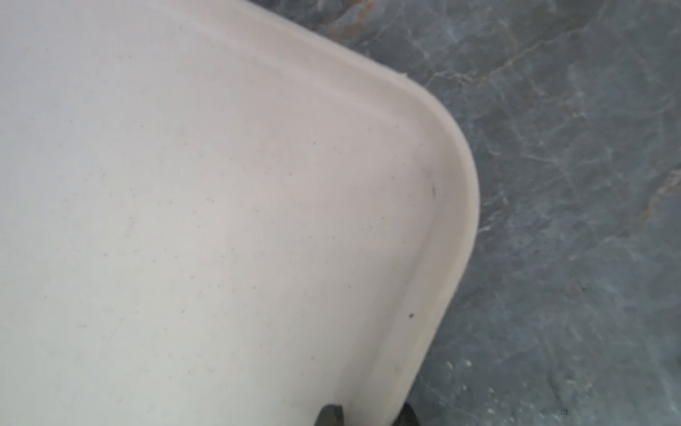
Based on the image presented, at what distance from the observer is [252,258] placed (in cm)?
10.5

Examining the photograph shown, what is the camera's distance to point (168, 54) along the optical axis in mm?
114

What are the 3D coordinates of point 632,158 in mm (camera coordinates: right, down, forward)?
(86, -15, 95)

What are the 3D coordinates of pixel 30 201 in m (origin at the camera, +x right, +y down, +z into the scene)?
(-0.097, -0.003, 0.113)

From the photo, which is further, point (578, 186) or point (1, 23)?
point (1, 23)

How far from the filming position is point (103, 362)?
0.11 m

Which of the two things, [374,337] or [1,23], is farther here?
[1,23]

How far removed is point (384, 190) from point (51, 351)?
0.11 m

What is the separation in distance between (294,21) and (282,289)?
0.08 meters

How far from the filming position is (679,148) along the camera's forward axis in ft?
0.31

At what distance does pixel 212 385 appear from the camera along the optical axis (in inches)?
4.03

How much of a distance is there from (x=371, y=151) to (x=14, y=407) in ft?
0.43

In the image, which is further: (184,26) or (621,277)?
(184,26)

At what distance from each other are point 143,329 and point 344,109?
89mm

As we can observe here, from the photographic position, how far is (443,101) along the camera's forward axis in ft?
0.34

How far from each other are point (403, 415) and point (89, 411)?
9.6cm

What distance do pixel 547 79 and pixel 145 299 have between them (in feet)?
0.45

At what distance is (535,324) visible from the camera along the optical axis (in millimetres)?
94

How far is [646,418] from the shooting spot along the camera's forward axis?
0.287 ft

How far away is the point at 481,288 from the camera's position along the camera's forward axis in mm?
97

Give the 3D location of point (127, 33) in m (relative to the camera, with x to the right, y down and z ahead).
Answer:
(-0.068, -0.053, 0.116)
